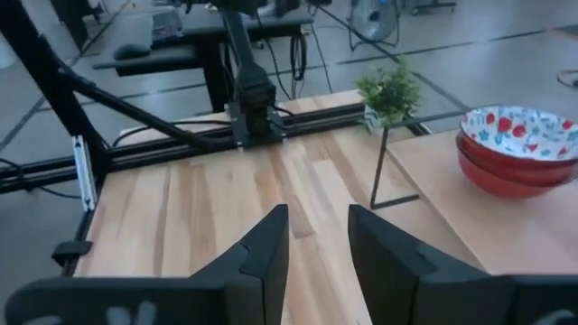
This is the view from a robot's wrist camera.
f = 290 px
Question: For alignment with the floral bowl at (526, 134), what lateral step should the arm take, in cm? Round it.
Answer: From here, 27 cm to the right.

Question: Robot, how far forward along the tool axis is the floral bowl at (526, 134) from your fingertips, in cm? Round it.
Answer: Approx. 24 cm.

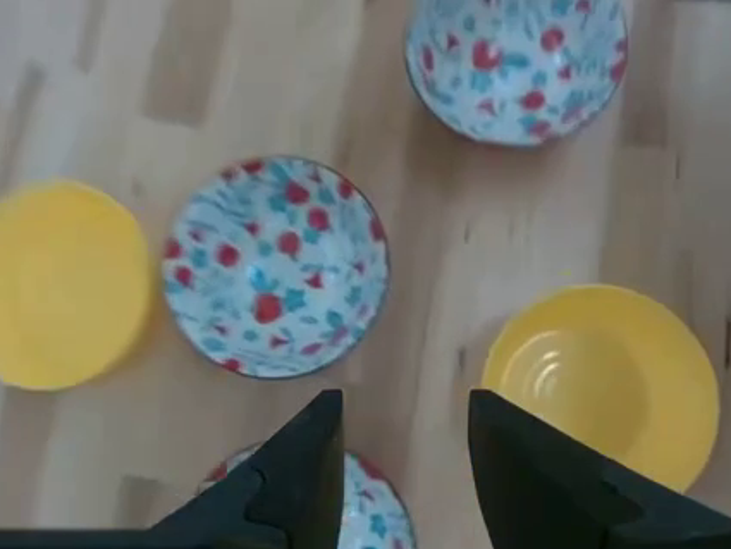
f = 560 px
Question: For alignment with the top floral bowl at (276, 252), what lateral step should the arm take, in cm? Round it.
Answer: From here, 6 cm to the left.

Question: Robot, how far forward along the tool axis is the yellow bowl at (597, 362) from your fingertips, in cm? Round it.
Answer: Approx. 20 cm.

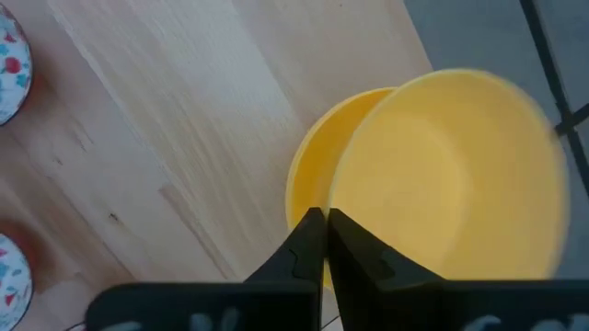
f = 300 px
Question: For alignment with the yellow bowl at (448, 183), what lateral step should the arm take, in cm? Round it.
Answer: From here, 7 cm to the right.

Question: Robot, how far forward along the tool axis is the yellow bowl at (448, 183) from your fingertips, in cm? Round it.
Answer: Approx. 4 cm.

